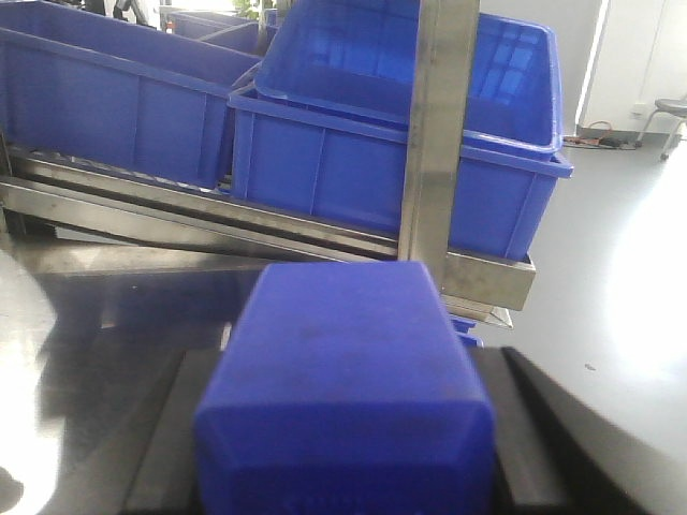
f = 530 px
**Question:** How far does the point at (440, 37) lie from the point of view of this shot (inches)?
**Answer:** 23.4 in

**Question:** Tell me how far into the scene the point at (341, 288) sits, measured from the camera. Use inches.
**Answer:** 4.2 in

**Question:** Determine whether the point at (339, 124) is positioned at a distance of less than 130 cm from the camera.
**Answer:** yes

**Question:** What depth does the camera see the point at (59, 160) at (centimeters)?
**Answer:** 78.7 cm

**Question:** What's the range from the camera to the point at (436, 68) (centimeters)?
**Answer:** 61.0 cm

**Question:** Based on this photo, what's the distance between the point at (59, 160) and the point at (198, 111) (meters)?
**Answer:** 0.215 m

